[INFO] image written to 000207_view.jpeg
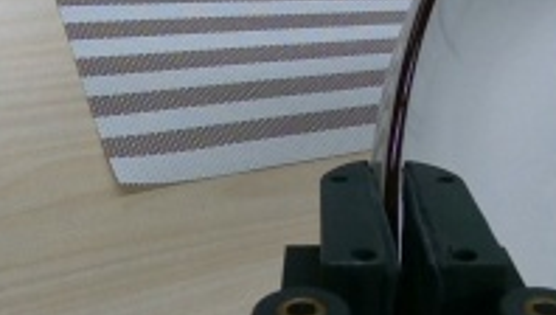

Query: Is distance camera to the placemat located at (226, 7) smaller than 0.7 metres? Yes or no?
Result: yes
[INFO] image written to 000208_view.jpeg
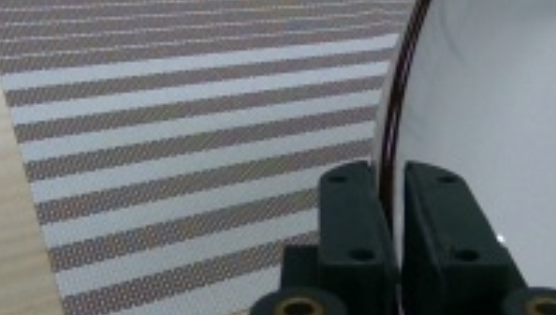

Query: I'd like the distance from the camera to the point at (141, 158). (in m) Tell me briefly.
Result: Depth: 0.277 metres.
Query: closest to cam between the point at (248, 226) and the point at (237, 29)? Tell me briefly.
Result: That's the point at (248, 226).
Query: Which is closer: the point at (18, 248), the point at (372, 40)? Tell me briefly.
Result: Pretty sure it's the point at (18, 248).
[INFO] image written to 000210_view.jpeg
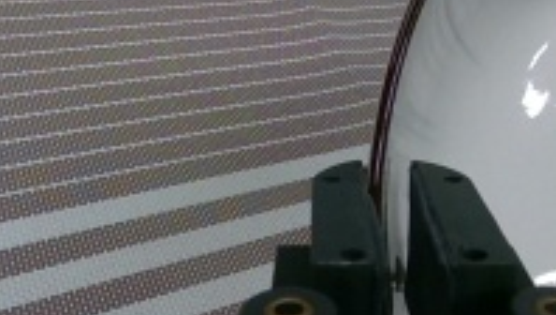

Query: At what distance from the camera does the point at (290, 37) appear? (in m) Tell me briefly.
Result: Roughly 0.338 metres from the viewpoint.
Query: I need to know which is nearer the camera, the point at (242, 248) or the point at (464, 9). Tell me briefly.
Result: Closer: the point at (464, 9)
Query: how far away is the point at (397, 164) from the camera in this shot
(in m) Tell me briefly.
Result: I'd say 0.124 metres.
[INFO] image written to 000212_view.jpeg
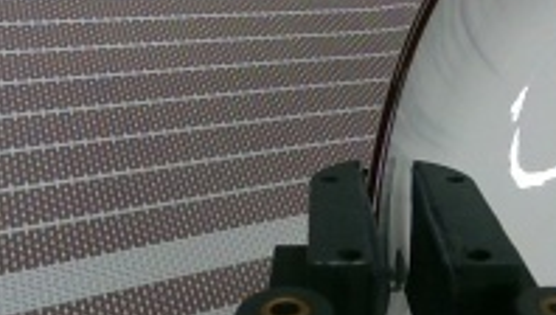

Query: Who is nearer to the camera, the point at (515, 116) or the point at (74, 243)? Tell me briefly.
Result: The point at (515, 116), it seems.
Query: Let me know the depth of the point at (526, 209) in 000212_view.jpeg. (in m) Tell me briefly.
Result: Estimated at 0.153 metres.
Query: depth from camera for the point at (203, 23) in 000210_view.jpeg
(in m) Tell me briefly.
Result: Looks like 0.331 metres.
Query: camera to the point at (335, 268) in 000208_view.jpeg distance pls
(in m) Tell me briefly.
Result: The depth is 0.077 metres.
